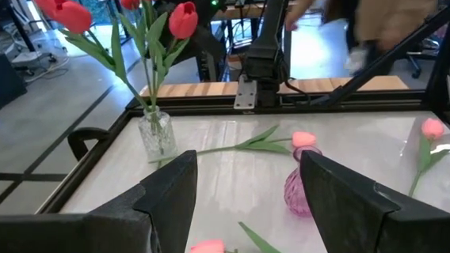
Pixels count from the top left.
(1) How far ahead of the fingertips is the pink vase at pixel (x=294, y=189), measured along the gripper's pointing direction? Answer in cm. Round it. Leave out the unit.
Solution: 21
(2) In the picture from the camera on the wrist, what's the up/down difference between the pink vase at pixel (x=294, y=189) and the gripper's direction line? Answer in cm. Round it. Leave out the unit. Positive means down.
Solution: 16
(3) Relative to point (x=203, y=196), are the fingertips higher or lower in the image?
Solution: higher
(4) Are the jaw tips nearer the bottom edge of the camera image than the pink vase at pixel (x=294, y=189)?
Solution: no
